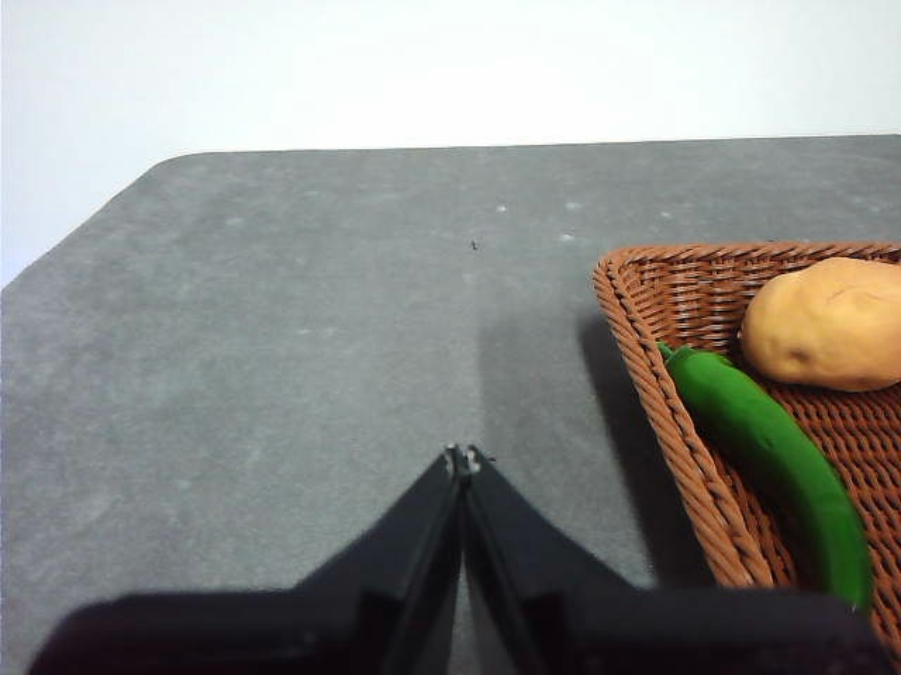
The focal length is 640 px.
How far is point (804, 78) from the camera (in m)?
0.73
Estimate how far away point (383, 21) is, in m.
0.69
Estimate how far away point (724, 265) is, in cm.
35.7
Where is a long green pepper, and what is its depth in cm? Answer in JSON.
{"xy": [767, 452], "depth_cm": 25.4}
